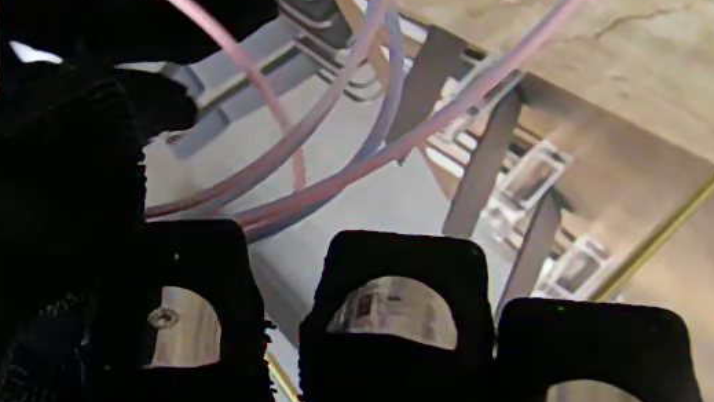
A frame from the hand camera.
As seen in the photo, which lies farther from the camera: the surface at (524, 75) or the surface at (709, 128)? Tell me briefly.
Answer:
Probably the surface at (524, 75).
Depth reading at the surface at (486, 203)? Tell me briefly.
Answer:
Depth: 0.654 m.
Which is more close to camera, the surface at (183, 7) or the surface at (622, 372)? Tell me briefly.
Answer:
The surface at (622, 372) is closer to the camera.
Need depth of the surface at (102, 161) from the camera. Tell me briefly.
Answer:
Close to 0.090 m.
